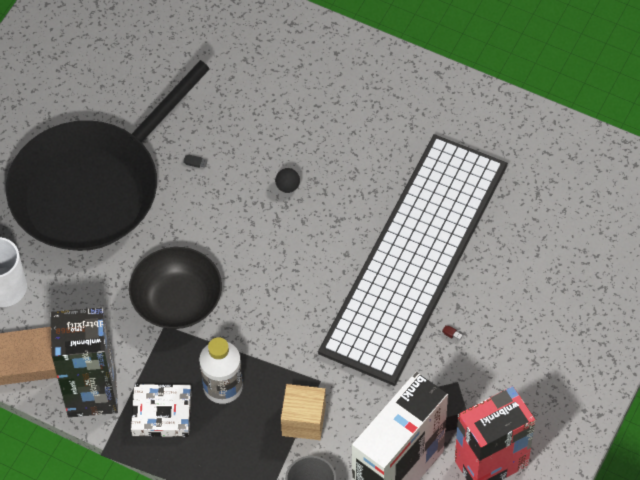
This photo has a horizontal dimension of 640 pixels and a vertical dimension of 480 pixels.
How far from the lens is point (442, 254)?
3478mm

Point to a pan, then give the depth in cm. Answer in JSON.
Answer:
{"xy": [88, 178], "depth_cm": 357.2}

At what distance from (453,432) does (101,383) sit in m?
0.532

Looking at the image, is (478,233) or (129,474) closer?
(478,233)

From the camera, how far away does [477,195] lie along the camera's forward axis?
3530 mm

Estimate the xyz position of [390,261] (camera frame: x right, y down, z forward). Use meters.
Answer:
(0.110, 0.034, 3.473)

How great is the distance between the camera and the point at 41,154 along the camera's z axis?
3579 millimetres

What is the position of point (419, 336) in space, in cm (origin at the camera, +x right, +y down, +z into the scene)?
(15.3, 14.8, 341.5)

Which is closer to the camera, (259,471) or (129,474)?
(259,471)

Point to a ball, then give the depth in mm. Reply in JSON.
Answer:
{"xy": [287, 180], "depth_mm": 3526}

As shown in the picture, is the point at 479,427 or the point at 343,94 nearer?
the point at 479,427

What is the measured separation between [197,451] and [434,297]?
0.440 metres

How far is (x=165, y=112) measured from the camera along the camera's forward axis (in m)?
3.576

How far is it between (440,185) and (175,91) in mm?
452

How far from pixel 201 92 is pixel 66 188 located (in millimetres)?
280

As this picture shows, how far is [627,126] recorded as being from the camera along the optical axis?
14.391 feet

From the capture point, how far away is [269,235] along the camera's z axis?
3.519 m

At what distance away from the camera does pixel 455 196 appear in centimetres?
353.0

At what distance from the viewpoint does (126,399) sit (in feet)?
11.090
